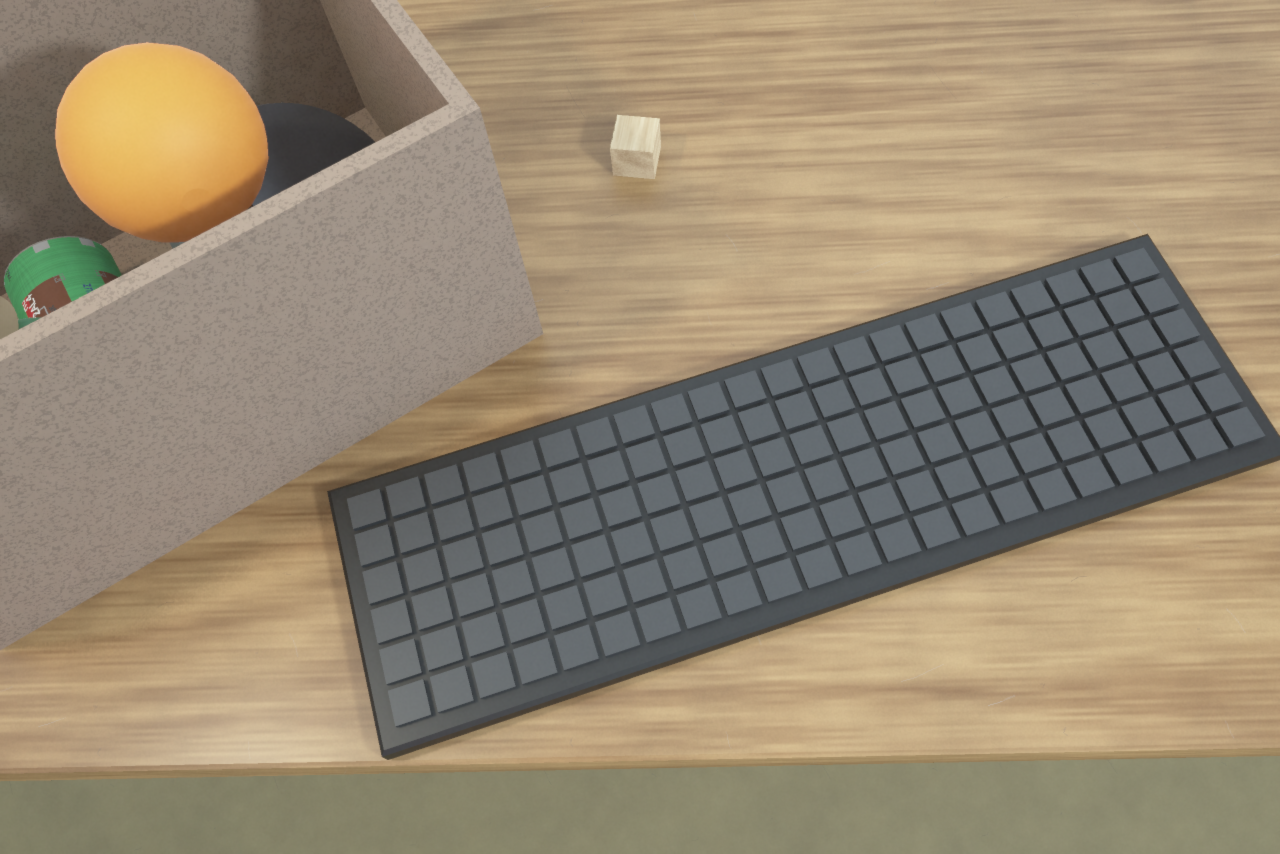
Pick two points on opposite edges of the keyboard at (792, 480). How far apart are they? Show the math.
True size ≈ 43.2 cm
Edge pixels: (355, 626), (1216, 339)
Size in pixels = √((1216 − 355)² + (626 − 339)²) = 908 px
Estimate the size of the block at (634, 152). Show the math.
True size ≈ 3.1 cm
Edge pixels: (632, 176), (638, 117)
Size in pixels = √((638 − 632)² + (176 − 117)²) = 59 px
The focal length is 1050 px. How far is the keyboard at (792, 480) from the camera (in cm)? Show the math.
Depth = focal length × true size ÷ size in pixels = 1050 × 43.2 ÷ 908 = 50.0 cm
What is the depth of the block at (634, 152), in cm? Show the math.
Depth = focal length × true size ÷ size in pixels = 1050 × 3.1 ÷ 59 = 55.2 cm
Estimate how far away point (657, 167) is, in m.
0.593
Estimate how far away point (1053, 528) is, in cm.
47.7
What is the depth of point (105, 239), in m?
0.589
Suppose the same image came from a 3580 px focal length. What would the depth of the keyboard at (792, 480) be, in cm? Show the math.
Depth = focal length × true size ÷ size in pixels = 3580 × 43.2 ÷ 908 = 170.3 cm
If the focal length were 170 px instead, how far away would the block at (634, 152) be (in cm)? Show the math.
Depth = focal length × true size ÷ size in pixels = 170 × 3.1 ÷ 59 = 8.9 cm
